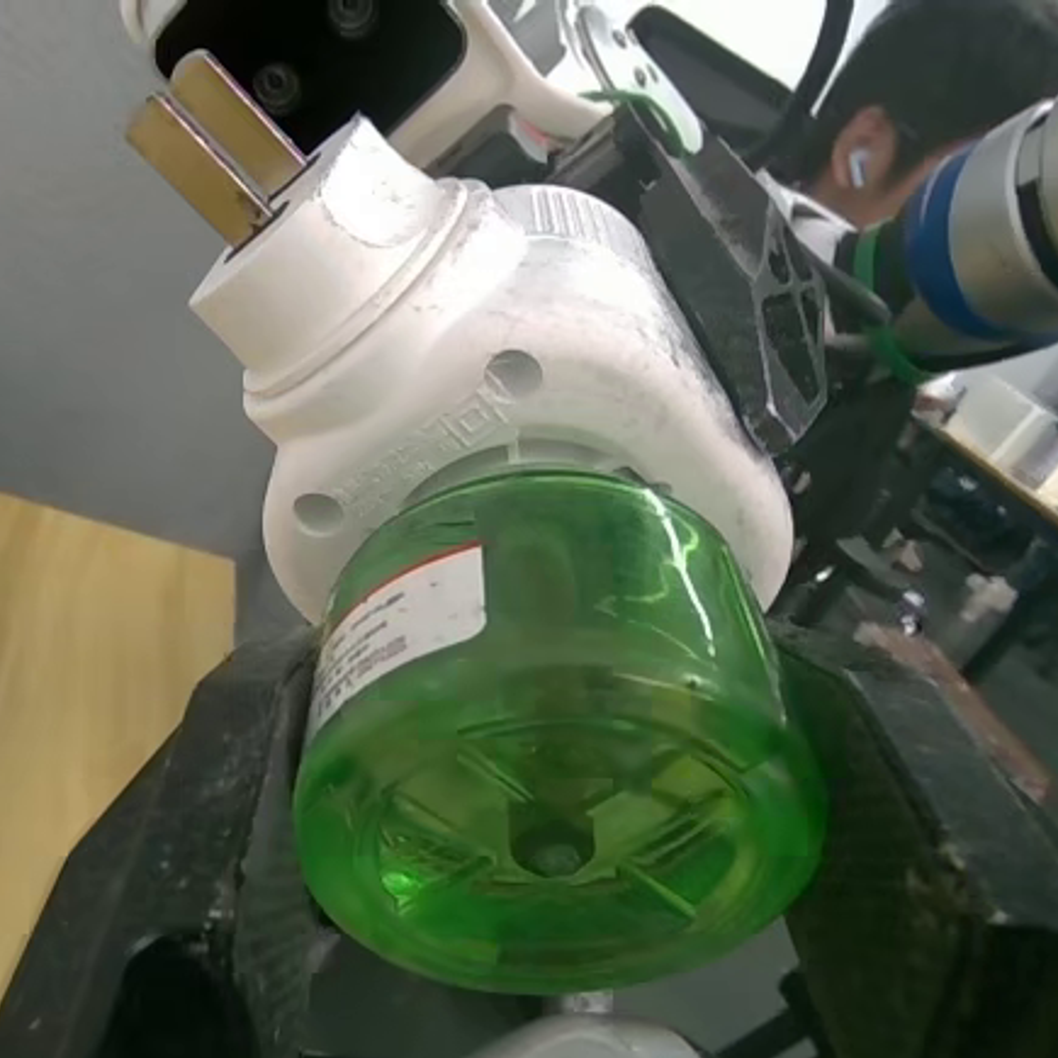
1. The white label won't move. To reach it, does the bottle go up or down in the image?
Up.
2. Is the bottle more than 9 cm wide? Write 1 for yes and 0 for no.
0
